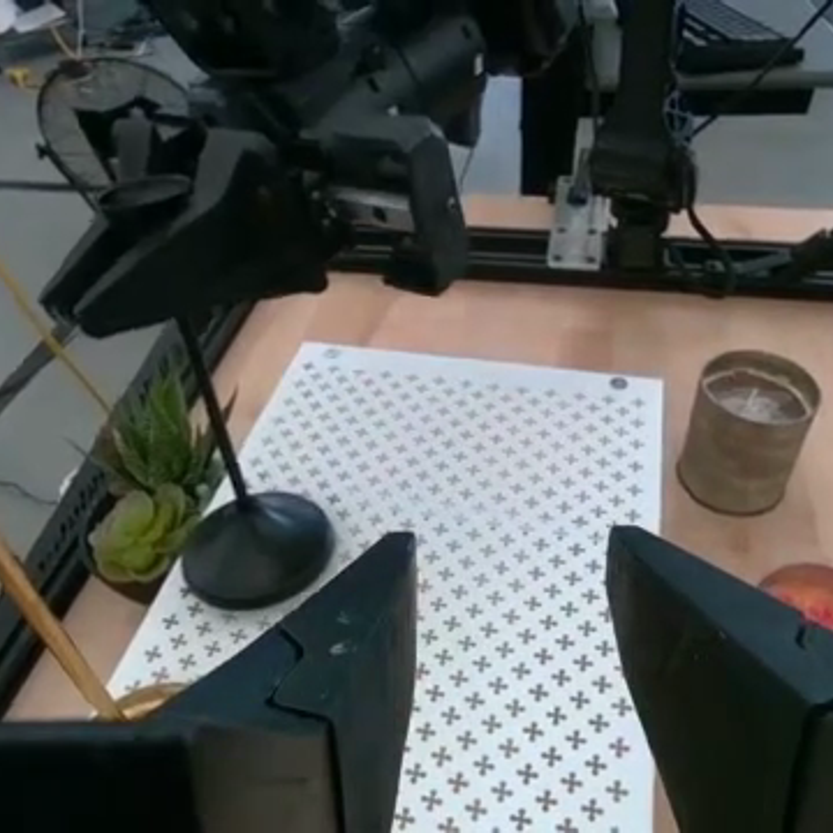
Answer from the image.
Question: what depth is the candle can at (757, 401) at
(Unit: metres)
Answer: 0.494

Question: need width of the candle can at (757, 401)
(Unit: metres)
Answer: 0.070

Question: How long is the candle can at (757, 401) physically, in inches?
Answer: 4.4

